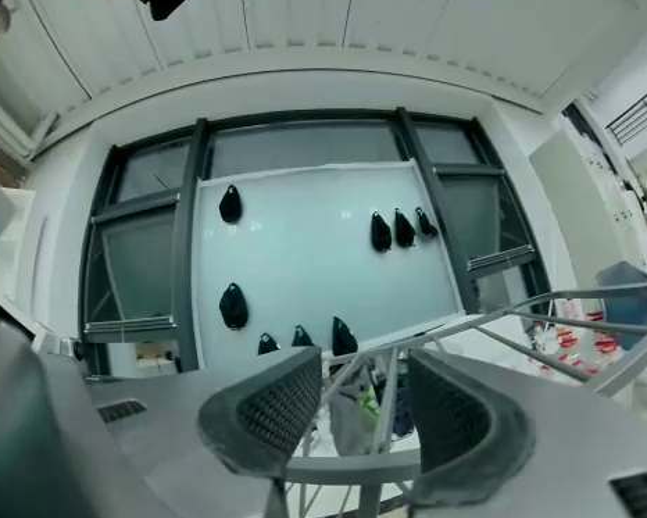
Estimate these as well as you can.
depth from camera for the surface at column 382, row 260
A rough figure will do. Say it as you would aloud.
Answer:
one hundred twenty-nine centimetres
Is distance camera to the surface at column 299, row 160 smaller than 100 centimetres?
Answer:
no
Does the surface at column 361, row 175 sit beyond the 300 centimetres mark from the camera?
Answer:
no
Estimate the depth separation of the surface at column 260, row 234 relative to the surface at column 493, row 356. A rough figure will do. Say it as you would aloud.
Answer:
seventy-seven centimetres
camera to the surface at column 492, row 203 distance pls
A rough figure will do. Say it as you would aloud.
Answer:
one hundred forty-seven centimetres
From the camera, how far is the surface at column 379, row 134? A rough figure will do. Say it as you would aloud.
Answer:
one hundred sixty-three centimetres
